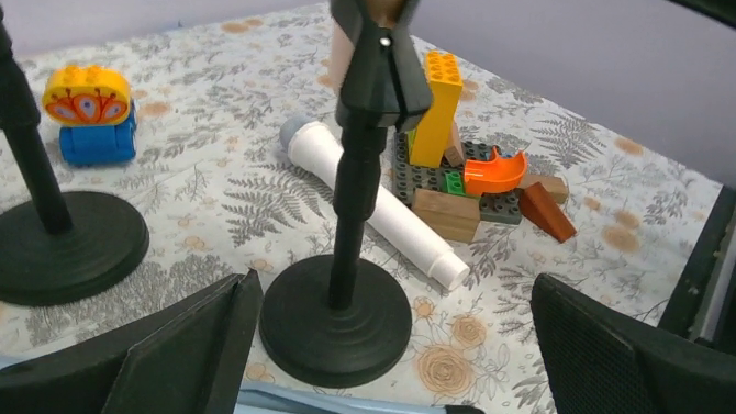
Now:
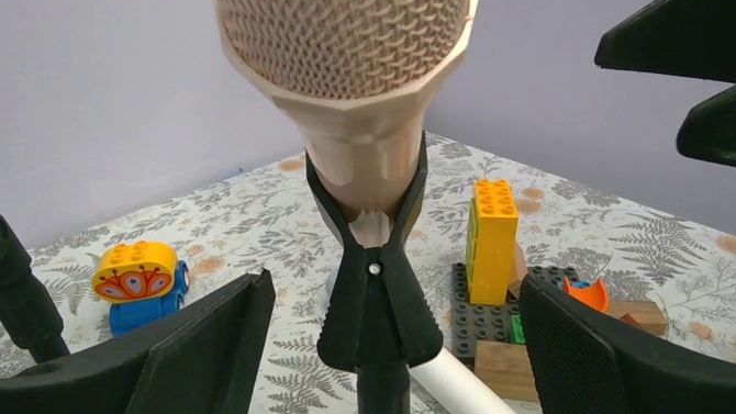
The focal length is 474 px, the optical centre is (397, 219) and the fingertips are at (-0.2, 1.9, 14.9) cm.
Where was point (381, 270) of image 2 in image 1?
[391, 43]
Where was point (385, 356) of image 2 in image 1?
[391, 113]
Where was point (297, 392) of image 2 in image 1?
[253, 220]
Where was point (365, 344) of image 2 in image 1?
[375, 96]
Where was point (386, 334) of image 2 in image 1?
[391, 94]
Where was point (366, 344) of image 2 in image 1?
[376, 96]
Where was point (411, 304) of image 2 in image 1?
[410, 81]
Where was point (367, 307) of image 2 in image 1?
[378, 71]
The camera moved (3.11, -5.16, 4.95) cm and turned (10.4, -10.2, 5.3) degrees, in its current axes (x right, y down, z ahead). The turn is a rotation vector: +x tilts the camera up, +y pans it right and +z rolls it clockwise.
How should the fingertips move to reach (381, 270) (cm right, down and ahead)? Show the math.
Match in image 1: (391, 43)
Lens distortion: small
With the camera's turn undone = (391, 43) rotated by (-10.4, 10.2, -5.3) degrees = (463, 132)
Disparity in y = 132 − 270 = -138 px
Pixels from centre = 132 − 219 = -87 px
Depth = (focal length × move down − pixels from centre × move ahead) ÷ disparity = (474 × (-5.16) − (-87) × 4.95) ÷ (-138) = (-2445.84 − (-430.65)) ÷ (-138) = -2015.19 ÷ (-138) = 14.6 cm
Right of the camera = (x − centre x) × depth ÷ focal length = (381 − 397) × 14.6 ÷ 474 = -0.5 cm
Down from the camera = (y − centre y) × depth ÷ focal length = (270 − 219) × 14.6 ÷ 474 = 1.6 cm
Offset = (right, down, depth) − fingertips = (-0.5, 1.6, 14.6) − (-0.2, 1.9, 14.9) = (-0.3, -0.3, -0.3) cm
Is that point where the fingertips would close? yes
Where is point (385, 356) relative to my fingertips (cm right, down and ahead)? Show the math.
Match in image 1: (391, 113)
Lens distortion: small
With the camera's turn undone = (391, 113) rotated by (-10.4, 10.2, -5.3) degrees = (470, 197)
Disparity in y = 197 − 356 = -159 px
Pixels from centre = 197 − 219 = -22 px
Depth = (focal length × move down − pixels from centre × move ahead) ÷ disparity = (474 × (-5.16) − (-22) × 4.95) ÷ (-159) = (-2445.84 − (-108.9)) ÷ (-159) = -2336.94 ÷ (-159) = 14.7 cm
Right of the camera = (x − centre x) × depth ÷ focal length = (385 − 397) × 14.7 ÷ 474 = -0.4 cm
Down from the camera = (y − centre y) × depth ÷ focal length = (356 − 219) × 14.7 ÷ 474 = 4.2 cm
Offset = (right, down, depth) − fingertips = (-0.4, 4.2, 14.7) − (-0.2, 1.9, 14.9) = (-0.2, 2.3, -0.2) cm
Is that point where the fingertips would close? maybe
